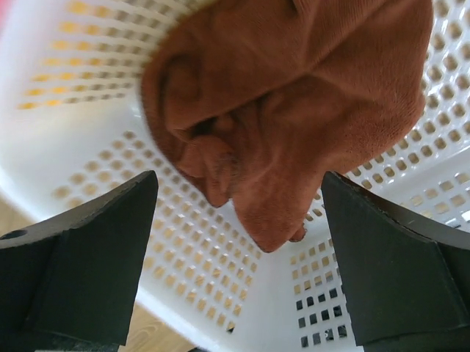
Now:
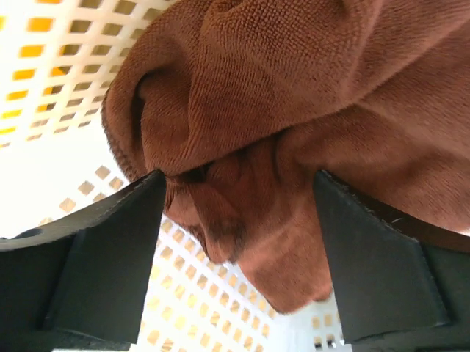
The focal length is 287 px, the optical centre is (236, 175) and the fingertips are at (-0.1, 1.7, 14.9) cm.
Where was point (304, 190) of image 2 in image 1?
[279, 141]
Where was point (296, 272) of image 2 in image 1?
[276, 213]
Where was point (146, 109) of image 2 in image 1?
[170, 82]
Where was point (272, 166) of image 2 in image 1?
[257, 122]
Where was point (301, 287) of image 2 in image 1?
[280, 226]
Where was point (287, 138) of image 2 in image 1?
[267, 102]
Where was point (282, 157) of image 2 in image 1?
[264, 115]
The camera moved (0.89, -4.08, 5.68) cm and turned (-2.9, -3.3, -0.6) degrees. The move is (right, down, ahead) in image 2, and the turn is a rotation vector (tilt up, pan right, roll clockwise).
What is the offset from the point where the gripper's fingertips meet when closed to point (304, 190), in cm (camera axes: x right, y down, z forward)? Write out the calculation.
Same point in image 1: (279, 141)
Lens distortion: small
With the camera's turn undone = (279, 141) rotated by (2.9, 3.3, 0.6) degrees = (297, 126)
Parallax in y = 126 - 190 = -64 px
Pixels from centre = 126 - 175 = -49 px
Depth = (focal length * move down - pixels from centre * move ahead) / parallax = (287 * (-4.08) - (-49) * 5.68) / (-64) = (-1170.96 - (-278.32)) / (-64) = -892.64 / (-64) = 13.9 cm
Right of the camera = (x - centre x) * depth / focal length = (304 - 236) * 13.9 / 287 = 3.3 cm
Down from the camera = (y - centre y) * depth / focal length = (190 - 175) * 13.9 / 287 = 0.7 cm
From the fingertips = (right, down, depth) - fingertips = (3.3, 0.7, 13.9) - (-0.1, 1.7, 14.9) = (3.4, -1.0, -1.0) cm
Between the fingers? maybe
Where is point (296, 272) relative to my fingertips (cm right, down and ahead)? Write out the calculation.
Same point in image 1: (276, 213)
Lens distortion: small
With the camera's turn undone = (276, 213) rotated by (2.9, 3.3, 0.6) degrees = (292, 199)
Parallax in y = 199 - 272 = -73 px
Pixels from centre = 199 - 175 = 24 px
Depth = (focal length * move down - pixels from centre * move ahead) / parallax = (287 * (-4.08) - 24 * 5.68) / (-73) = (-1170.96 - 136.32) / (-73) = -1307.28 / (-73) = 17.9 cm
Right of the camera = (x - centre x) * depth / focal length = (296 - 236) * 17.9 / 287 = 3.7 cm
Down from the camera = (y - centre y) * depth / focal length = (272 - 175) * 17.9 / 287 = 6.0 cm
From the fingertips = (right, down, depth) - fingertips = (3.7, 6.0, 17.9) - (-0.1, 1.7, 14.9) = (3.8, 4.3, 3.0) cm
Between the fingers? no
